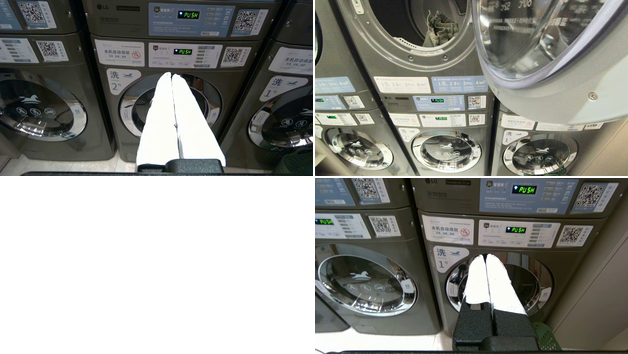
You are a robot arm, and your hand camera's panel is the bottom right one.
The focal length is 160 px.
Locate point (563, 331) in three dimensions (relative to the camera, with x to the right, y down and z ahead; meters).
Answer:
(0.596, 0.431, 1.029)

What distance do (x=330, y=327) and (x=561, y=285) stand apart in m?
1.602

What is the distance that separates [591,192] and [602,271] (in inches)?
15.22

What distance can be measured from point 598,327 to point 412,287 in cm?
111.6

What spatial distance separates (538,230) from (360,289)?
0.944 metres

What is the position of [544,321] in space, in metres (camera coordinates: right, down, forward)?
(0.494, 0.382, 1.079)

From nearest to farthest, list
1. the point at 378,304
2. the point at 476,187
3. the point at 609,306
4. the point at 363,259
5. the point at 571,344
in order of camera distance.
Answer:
the point at 476,187
the point at 363,259
the point at 609,306
the point at 378,304
the point at 571,344

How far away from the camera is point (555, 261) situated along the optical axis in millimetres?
670

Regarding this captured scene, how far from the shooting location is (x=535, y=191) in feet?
1.565

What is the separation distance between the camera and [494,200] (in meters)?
0.502

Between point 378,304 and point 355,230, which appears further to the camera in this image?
point 378,304

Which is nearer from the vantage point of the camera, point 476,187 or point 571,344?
point 476,187

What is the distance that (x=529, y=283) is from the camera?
0.775m

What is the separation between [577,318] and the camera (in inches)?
36.32

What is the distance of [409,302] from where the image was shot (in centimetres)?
93.6

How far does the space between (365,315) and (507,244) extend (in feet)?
3.368

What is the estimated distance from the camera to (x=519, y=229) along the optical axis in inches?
22.28

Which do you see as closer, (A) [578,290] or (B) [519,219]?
(B) [519,219]

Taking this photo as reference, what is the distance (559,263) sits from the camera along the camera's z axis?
0.678 meters

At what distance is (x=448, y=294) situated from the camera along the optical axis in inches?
33.49

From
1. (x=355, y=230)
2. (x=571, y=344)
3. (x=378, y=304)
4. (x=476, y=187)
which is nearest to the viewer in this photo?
(x=476, y=187)

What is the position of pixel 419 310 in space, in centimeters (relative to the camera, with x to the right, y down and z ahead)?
(-33.1, 28.4, 100.6)

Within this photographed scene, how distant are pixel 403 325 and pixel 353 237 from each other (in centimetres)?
72.0
